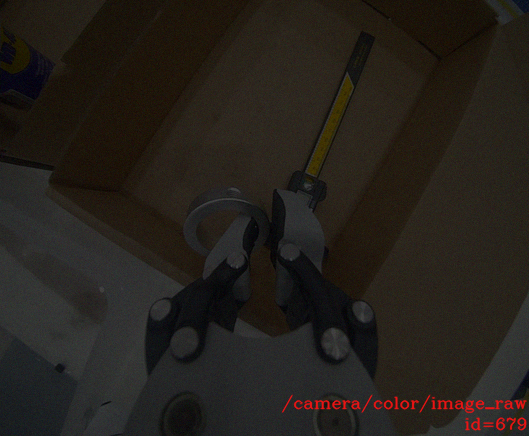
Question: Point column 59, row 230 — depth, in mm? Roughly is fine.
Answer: That's 175 mm.

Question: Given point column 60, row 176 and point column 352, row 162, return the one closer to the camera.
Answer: Going with point column 60, row 176.

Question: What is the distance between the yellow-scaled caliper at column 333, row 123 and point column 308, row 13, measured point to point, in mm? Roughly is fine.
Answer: Roughly 119 mm in a straight line.

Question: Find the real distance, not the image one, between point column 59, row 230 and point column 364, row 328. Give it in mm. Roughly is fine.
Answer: Straight line: 253 mm.

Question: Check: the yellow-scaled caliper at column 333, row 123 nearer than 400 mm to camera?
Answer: yes

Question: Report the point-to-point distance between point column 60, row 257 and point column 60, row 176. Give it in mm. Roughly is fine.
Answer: Just about 66 mm.

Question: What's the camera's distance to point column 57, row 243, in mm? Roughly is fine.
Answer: 88 mm or so.

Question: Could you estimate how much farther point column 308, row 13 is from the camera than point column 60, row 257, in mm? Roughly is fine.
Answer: Estimated 103 mm.

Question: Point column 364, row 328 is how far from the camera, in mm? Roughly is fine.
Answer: It's roughly 64 mm from the lens.

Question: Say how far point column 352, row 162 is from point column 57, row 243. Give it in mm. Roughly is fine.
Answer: Straight line: 224 mm.

